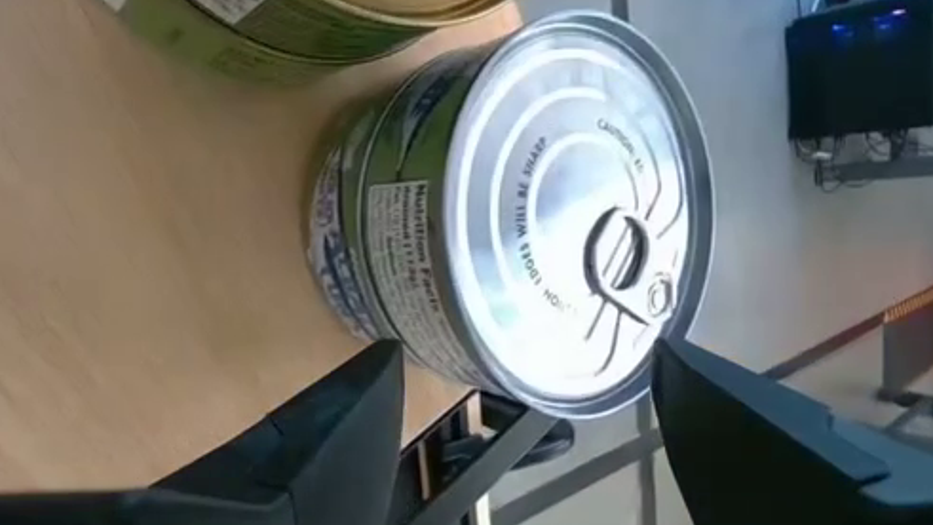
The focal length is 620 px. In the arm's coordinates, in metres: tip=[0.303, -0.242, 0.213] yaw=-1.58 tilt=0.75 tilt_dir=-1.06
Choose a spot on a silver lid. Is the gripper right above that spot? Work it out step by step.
Silver lid: pixel (571, 208)
Spot straight below the gripper: (507, 355)
Error right in the image ≈ 0.017 m
Error up in the image ≈ 0.028 m
Image right, in the arm's axes = (cos(yaw), sin(yaw)) = (cos(-1.58), sin(-1.58)) = (-0.009, -1.000)
Image up, in the arm's axes = (-sin(yaw), cos(yaw)) = (1.000, -0.009)
Move = error right × image right + error up × image up = 0.017 × (-0.009, -1.000) + 0.028 × (1.000, -0.009) = (0.028, -0.017) m
Goal = tip + move = (0.303, -0.242) + (0.028, -0.017) = (0.331, -0.259) m
Distance to move = √(0.028² + (-0.017)²) = 0.033 m
Lined up (within 0.02 m)? 0.033 ≥ 0.02, so no
